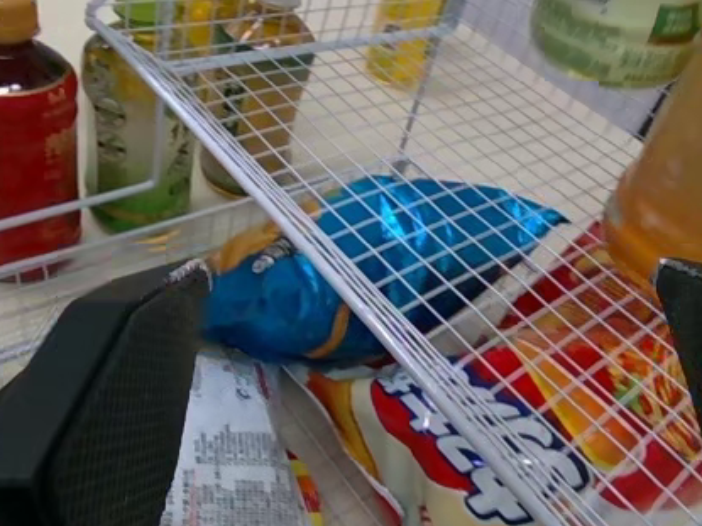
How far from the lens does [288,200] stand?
8.85 inches

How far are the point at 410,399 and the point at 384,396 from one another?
0.011 m

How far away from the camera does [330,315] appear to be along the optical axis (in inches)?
11.72

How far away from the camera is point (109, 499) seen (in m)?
0.072

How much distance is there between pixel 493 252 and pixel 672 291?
0.228 metres

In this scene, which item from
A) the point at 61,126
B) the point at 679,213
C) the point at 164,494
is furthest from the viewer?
the point at 61,126

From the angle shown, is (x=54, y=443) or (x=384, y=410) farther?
(x=384, y=410)

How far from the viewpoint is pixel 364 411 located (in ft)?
0.923

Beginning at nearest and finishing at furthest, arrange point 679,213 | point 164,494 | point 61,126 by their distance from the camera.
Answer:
point 164,494 < point 679,213 < point 61,126

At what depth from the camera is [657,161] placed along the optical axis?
0.235 m

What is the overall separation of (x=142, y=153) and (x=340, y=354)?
164mm

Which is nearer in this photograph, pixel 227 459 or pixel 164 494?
pixel 164 494

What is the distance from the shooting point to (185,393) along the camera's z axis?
0.094 meters

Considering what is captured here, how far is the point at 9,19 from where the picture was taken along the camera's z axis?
0.293 m

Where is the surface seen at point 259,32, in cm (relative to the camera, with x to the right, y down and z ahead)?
(-5.3, -13.5, 38.3)

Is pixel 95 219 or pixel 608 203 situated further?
pixel 95 219

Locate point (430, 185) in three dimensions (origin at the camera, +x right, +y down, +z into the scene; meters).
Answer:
(0.041, -0.040, 0.338)

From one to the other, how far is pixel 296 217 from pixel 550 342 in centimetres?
14.3

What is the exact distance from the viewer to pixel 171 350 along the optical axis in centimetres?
8.6

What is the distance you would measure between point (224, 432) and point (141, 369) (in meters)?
0.222

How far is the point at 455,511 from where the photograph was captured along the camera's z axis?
251 mm

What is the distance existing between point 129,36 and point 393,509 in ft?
0.743

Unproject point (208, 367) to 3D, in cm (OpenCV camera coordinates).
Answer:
(-6.4, 4.7, 31.0)
